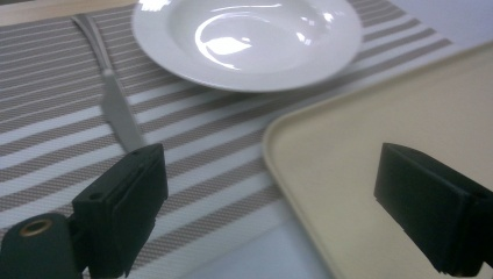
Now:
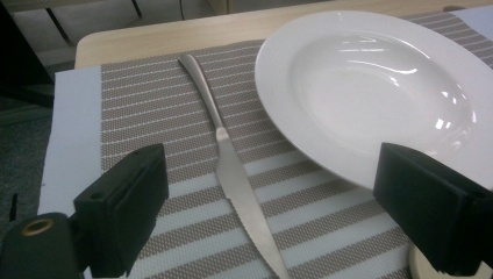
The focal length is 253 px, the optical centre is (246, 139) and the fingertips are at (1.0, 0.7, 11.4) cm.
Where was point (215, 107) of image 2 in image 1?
[106, 55]
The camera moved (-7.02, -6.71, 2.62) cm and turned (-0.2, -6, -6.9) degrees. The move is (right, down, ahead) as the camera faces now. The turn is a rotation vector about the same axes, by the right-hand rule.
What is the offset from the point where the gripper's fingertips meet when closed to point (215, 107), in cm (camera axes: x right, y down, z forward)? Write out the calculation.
Same point in image 1: (106, 55)
Lens distortion: small
Corrected for the turn = (106, 55) rotated by (0.2, 6, 6.9) degrees = (149, 44)
Parallax in x = 149 − 215 = -66 px
Pixels from centre = 149 − 246 = -97 px
Depth = (focal length × move right − pixels from centre × move ahead) ÷ parallax = (253 × (-7.02) − (-97) × 2.62) ÷ (-66) = (-1776.06 − (-254.14)) ÷ (-66) = -1521.92 ÷ (-66) = 23.1 cm
Right of the camera = (x − centre x) × depth ÷ focal length = (215 − 246) × 23.1 ÷ 253 = -2.8 cm
Down from the camera = (y − centre y) × depth ÷ focal length = (107 − 139) × 23.1 ÷ 253 = -2.9 cm
From the fingertips = (right, down, depth) − fingertips = (-2.8, -2.9, 23.1) − (1.0, 0.7, 11.4) = (-3.8, -3.6, 11.7) cm
Between the fingers? no
